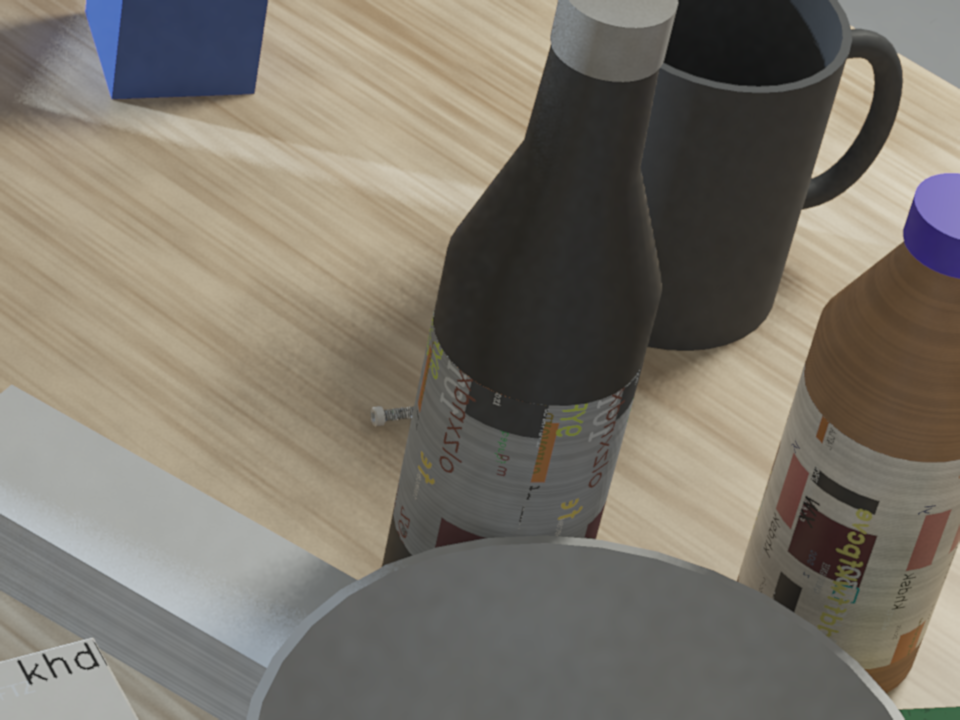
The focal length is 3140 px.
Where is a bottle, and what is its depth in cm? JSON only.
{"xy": [543, 304], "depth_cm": 83.2}
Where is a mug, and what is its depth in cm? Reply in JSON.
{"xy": [748, 153], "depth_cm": 100.1}
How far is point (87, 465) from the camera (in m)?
0.925
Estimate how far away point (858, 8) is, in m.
2.394
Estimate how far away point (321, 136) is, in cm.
111.1
